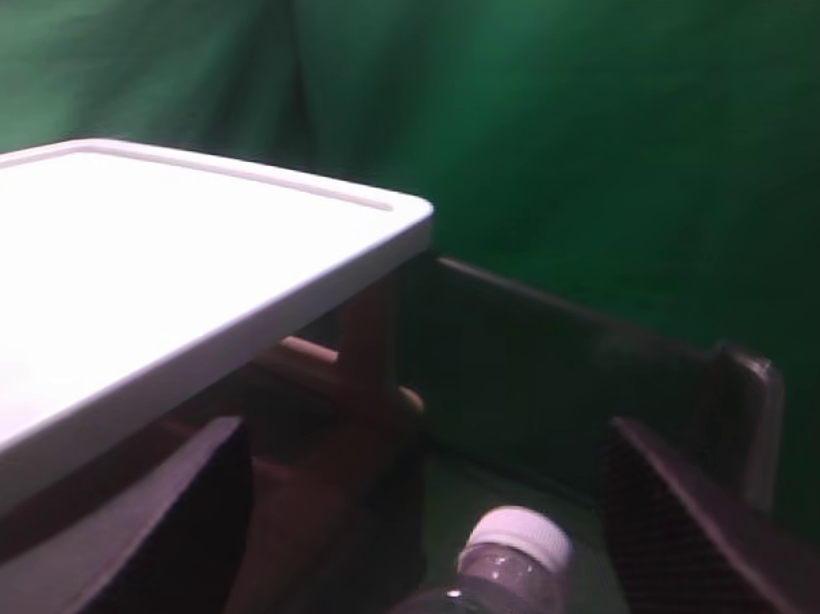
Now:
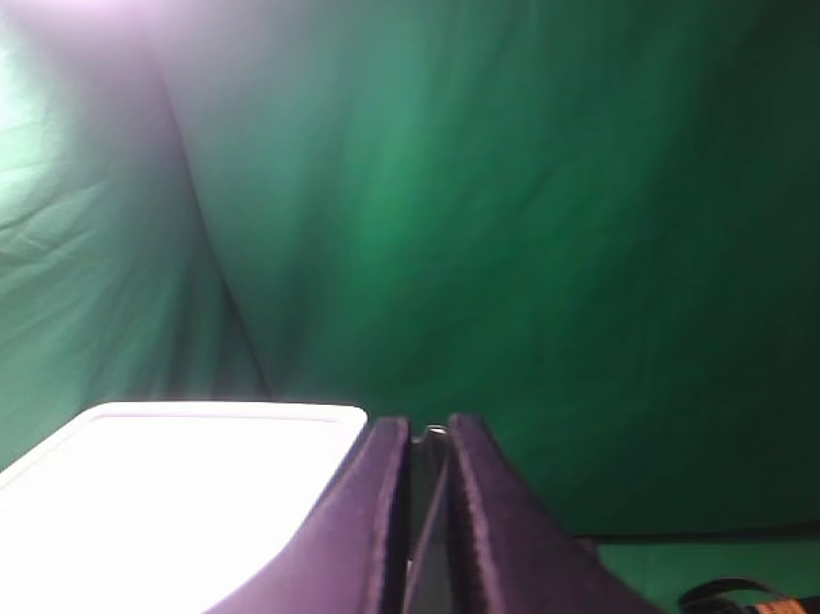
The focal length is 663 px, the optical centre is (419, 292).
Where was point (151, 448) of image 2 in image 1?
[125, 186]
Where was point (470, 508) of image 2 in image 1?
on the gripper
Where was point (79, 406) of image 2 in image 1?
[64, 132]
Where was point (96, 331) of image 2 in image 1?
[111, 42]
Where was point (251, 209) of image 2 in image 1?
out of view
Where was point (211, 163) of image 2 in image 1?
out of view
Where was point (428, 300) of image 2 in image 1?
[558, 134]
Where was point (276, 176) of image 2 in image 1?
out of view
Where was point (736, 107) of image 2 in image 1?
out of view
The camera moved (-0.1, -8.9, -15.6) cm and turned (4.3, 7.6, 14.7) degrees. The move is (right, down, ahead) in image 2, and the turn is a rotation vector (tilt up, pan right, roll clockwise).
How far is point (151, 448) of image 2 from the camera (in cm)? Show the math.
Match in image 1: (125, 186)
Lens distortion: small
Without the rotation = (125, 186) rotated by (-4.3, -7.6, -14.7) degrees = (3, 325)
Shift in x = 3 - 151 = -148 px
Pixels from centre = 3 - 419 = -416 px
Depth = (focal length * move right - pixels from centre * move ahead) / shift = (663 * (-0.1) - (-416) * (-15.6)) / (-148) = (-66.3 - 6489.6) / (-148) = -6555.9 / (-148) = 44.3 cm
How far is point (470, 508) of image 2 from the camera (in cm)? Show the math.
Match in image 1: it moves with the camera, so can't triangulate
Depth: about 8.6 cm
